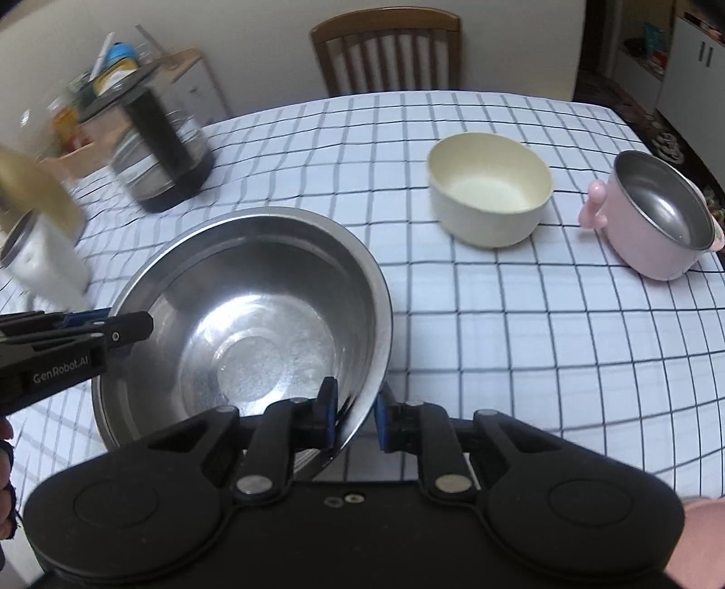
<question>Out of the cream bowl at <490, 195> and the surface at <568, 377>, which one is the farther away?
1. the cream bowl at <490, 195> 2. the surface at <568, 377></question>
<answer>1</answer>
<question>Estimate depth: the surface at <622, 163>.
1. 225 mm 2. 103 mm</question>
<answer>1</answer>
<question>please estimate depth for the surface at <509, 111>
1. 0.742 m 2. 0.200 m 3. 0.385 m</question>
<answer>3</answer>
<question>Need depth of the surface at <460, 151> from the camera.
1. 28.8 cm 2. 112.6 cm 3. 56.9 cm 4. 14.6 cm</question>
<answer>1</answer>
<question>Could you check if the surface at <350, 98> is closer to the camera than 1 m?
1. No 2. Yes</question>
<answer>2</answer>
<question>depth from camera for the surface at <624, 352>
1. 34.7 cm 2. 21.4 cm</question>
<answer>2</answer>
